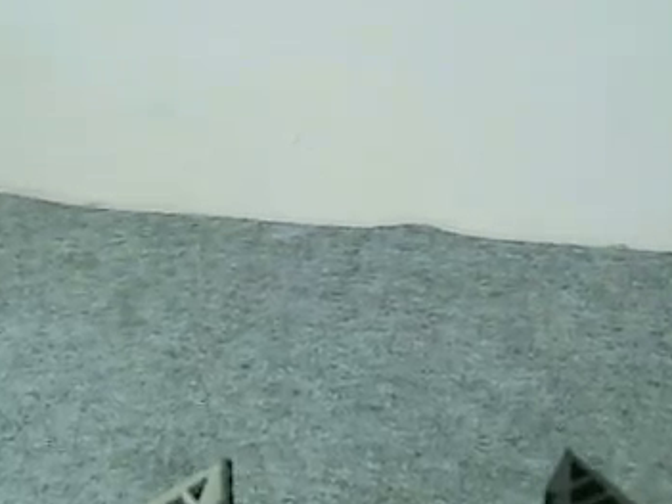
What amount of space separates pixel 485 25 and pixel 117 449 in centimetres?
25.5

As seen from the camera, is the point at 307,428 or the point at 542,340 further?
the point at 542,340

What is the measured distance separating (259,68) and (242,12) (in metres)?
0.028

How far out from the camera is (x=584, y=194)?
452 mm

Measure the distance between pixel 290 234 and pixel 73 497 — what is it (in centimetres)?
20.3

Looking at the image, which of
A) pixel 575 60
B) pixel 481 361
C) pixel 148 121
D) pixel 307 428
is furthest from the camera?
pixel 148 121

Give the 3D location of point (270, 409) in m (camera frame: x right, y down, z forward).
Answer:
(-0.028, 0.067, 0.364)

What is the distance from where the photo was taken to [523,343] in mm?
393

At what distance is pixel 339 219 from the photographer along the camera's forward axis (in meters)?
0.494

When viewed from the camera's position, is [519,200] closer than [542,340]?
No

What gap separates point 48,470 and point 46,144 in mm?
234

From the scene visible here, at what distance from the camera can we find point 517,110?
436mm

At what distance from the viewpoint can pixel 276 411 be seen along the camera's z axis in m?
0.363

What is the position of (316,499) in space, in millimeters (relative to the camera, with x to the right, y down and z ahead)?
(-7, 94, 321)

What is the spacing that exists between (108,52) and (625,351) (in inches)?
11.98

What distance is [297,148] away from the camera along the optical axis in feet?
1.563

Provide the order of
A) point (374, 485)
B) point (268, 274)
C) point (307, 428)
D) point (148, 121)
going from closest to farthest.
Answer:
point (374, 485)
point (307, 428)
point (268, 274)
point (148, 121)

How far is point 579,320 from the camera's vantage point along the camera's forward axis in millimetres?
405

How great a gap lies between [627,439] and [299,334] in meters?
0.153

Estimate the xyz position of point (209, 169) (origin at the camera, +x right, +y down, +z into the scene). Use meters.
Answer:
(-0.072, -0.046, 0.496)

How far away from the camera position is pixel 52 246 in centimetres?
48.7

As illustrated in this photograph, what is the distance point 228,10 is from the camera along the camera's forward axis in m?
0.444
